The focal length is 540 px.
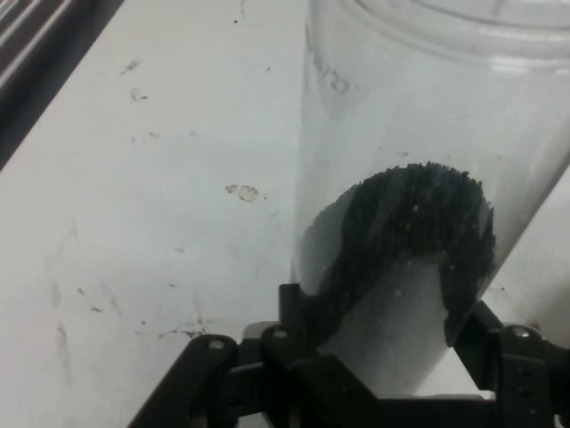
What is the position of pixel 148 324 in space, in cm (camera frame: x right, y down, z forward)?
(-6.9, 5.6, 27.4)

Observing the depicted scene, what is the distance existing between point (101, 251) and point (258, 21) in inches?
9.91

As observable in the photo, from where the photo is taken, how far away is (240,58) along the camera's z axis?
0.42 m

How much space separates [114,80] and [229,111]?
0.10 m

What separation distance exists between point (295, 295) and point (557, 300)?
0.573 feet

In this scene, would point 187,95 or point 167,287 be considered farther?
point 187,95

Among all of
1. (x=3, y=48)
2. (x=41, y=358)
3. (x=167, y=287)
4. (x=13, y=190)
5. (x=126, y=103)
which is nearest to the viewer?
(x=41, y=358)

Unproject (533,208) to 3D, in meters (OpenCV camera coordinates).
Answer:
(0.149, -0.003, 0.328)

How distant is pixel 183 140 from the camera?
0.36 metres

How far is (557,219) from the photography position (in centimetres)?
31.5

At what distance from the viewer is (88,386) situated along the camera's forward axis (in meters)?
0.25

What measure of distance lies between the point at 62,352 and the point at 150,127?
0.17 metres

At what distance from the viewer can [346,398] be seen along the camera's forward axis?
0.10 meters

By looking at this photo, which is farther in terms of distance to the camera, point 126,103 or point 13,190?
point 126,103

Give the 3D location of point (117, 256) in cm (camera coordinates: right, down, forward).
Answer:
(-9.4, 2.4, 30.2)

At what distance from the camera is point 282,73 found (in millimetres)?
410

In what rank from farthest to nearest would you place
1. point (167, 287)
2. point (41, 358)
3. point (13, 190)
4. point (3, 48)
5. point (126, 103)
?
1. point (3, 48)
2. point (126, 103)
3. point (13, 190)
4. point (167, 287)
5. point (41, 358)

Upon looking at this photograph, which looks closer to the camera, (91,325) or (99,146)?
(91,325)

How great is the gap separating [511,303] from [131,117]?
0.27m

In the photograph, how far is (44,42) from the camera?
1.979ft

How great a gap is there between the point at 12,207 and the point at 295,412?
0.27 meters

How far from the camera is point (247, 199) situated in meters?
0.33

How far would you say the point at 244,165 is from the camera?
347 millimetres
